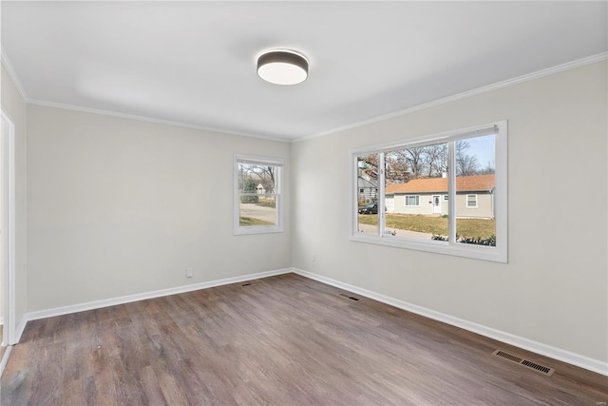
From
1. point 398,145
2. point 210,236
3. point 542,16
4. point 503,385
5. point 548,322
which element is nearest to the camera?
point 542,16

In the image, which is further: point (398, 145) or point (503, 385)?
point (398, 145)

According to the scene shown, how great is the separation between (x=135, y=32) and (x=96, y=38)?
339 mm

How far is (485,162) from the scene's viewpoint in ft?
10.3

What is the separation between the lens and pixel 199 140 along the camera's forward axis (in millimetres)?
4699

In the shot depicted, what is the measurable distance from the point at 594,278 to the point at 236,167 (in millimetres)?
4632

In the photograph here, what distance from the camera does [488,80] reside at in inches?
114

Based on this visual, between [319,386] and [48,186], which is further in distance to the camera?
[48,186]

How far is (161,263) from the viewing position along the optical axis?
4.35 meters

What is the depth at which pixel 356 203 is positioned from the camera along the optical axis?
4605 millimetres

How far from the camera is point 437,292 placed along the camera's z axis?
11.4ft

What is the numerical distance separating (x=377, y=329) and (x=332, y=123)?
293 cm

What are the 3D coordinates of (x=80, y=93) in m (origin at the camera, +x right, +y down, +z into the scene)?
(-2.48, -1.21, 3.25)

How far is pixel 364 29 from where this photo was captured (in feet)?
6.71

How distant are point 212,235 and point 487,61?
4.25 m

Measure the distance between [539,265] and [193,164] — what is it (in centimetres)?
454

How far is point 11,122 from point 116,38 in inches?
61.9

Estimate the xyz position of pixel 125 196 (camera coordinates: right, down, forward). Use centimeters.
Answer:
(-248, -9, 406)

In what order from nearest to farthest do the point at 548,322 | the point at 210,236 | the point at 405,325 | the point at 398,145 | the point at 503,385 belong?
the point at 503,385 → the point at 548,322 → the point at 405,325 → the point at 398,145 → the point at 210,236

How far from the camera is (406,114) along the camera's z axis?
12.6ft

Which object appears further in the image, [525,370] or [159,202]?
[159,202]

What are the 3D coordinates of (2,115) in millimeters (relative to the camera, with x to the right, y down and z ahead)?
(-2591, -751, 2512)

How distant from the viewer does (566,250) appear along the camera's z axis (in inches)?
101
